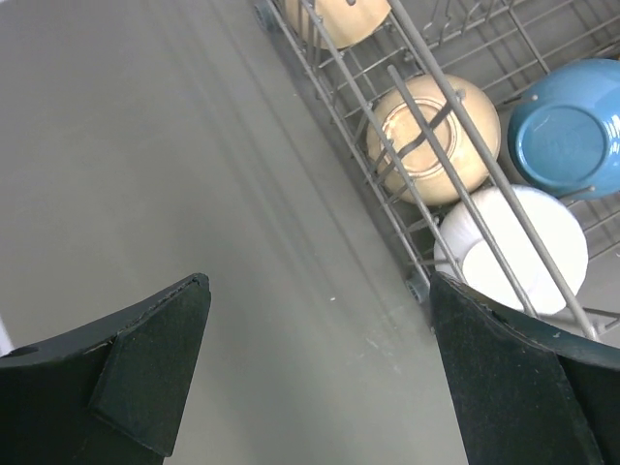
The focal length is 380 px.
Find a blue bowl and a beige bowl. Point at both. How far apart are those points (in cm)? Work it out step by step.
Blue bowl: pixel (565, 121), depth ≈ 28.3 cm
Beige bowl: pixel (422, 165), depth ≈ 29.0 cm
Offset across the image ≈ 11.1 cm
Depth offset = 29.0 − 28.3 = 0.7 cm
Distance = √(offset across the image² + depth offset²) = √(11.1² + 0.7²) = 11.1 cm
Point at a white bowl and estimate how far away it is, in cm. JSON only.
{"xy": [556, 225], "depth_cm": 28.0}
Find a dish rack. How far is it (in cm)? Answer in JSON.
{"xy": [507, 31], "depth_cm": 41.4}
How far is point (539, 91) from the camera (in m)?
0.297
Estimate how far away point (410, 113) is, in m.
0.282
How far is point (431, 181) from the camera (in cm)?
29.9
